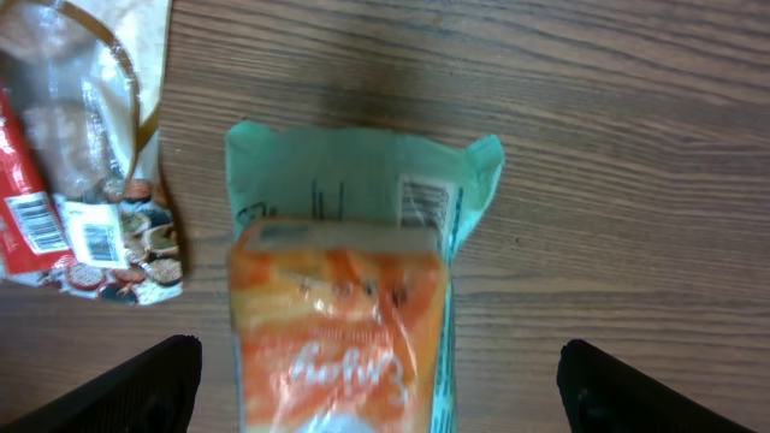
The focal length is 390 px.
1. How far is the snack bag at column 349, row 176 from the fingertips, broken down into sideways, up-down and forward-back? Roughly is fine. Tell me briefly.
0.01m left, 0.04m up and 0.03m forward from the fingertips.
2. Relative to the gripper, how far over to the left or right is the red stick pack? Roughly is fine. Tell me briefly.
Estimate: 0.18m left.
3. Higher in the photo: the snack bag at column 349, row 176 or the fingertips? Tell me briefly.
The snack bag at column 349, row 176 is higher in the photo.
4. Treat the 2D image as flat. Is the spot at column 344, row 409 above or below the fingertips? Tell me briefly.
The spot at column 344, row 409 appears below the fingertips in the 2D image.
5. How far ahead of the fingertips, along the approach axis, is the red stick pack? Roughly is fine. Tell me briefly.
I'd say 0.10m.
